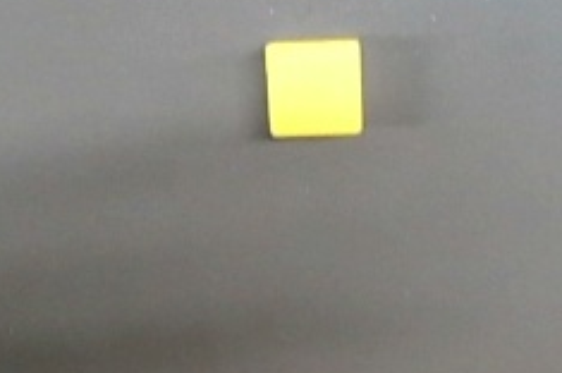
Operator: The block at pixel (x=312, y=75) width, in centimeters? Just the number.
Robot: 4.8
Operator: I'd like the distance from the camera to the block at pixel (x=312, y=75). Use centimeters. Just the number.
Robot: 48.3
